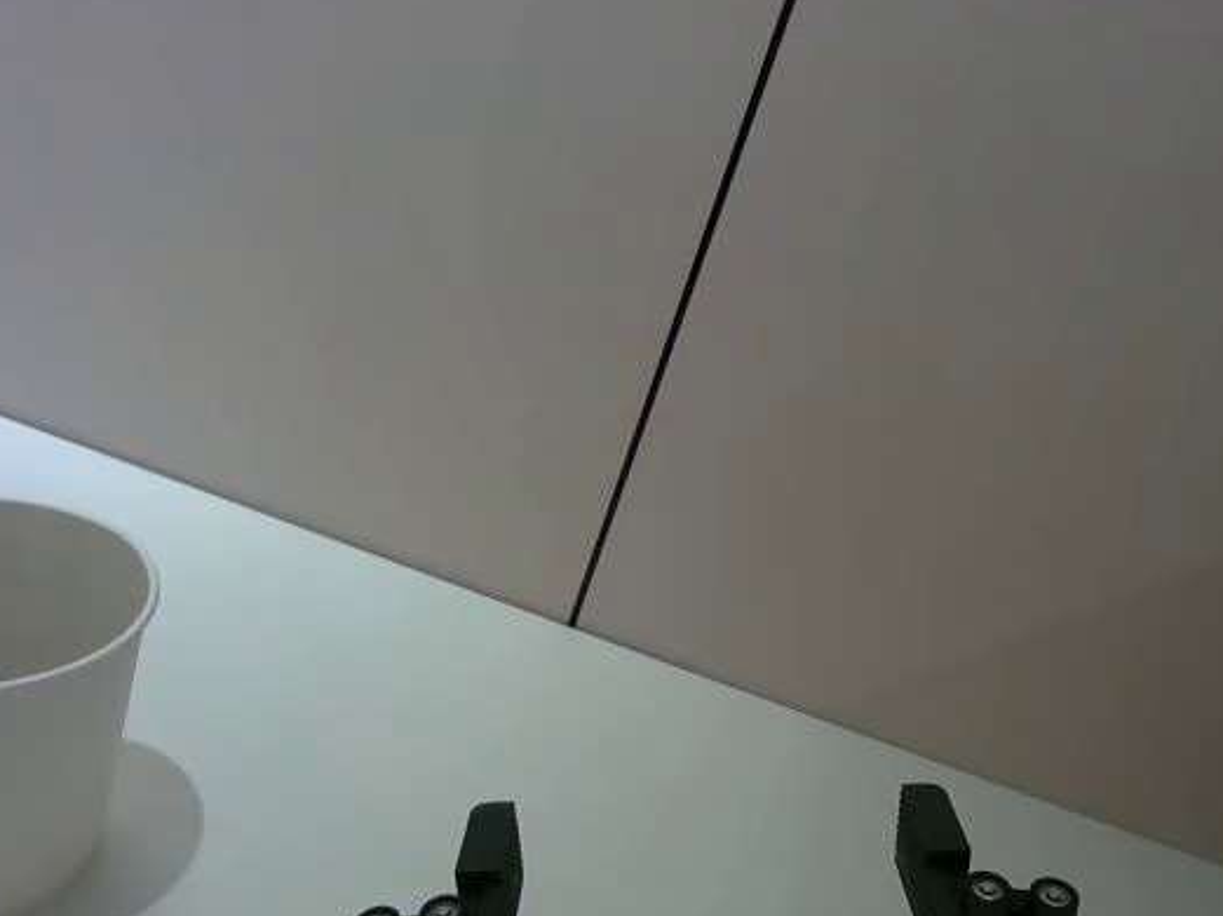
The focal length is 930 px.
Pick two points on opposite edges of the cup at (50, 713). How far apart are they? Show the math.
Physical span ~ 12.8 cm
Edge pixels: (50, 508), (50, 896)
Apparent span = 896 - 508 = 388 px
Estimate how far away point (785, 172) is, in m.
0.404
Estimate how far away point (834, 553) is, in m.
0.491
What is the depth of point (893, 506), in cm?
47.3
